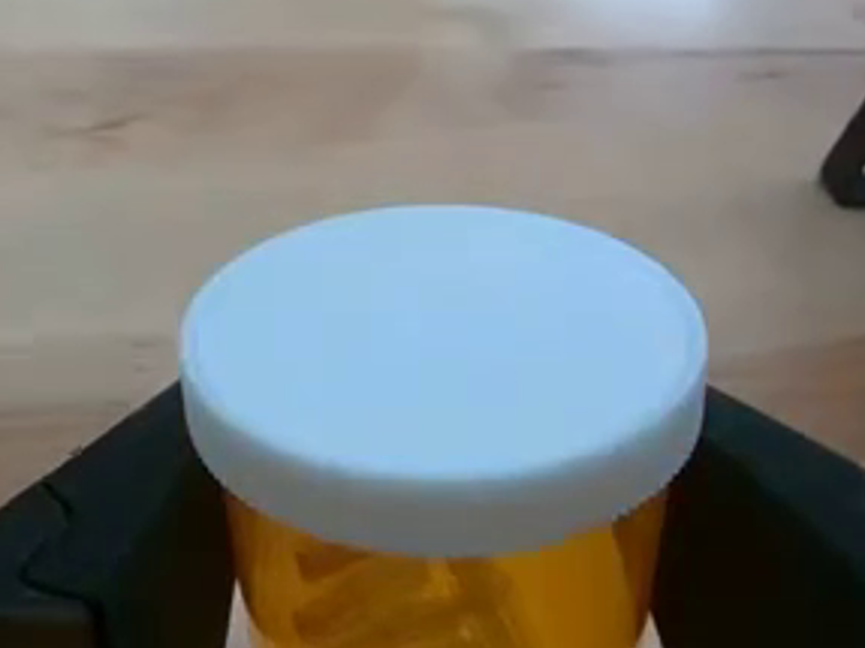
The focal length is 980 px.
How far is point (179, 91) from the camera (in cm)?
22.7
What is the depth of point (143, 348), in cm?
17.7
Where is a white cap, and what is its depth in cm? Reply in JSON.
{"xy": [447, 351], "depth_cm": 8.1}
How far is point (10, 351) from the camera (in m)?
0.172
